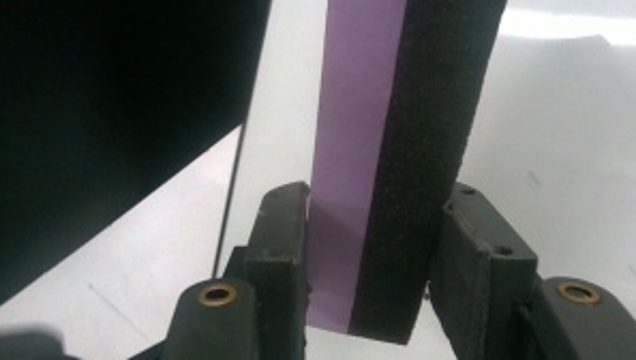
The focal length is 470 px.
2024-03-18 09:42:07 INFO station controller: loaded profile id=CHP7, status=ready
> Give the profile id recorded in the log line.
CHP7
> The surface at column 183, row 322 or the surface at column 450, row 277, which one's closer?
surface at column 183, row 322
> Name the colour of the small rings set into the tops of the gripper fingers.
Brass or gold
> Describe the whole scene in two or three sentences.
Two dark gripper jaws sit on either side of a long, two-toned block that looks like an eraser. Beneath it is a pale, smooth surface with a few faint marks and a bright reflection. A large, very dark area fills the upper left.
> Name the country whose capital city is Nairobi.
Nairobi is the capital of Kenya.
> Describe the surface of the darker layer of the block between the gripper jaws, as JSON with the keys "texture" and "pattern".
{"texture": "slightly grainy, like felt or foam", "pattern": "plain"}
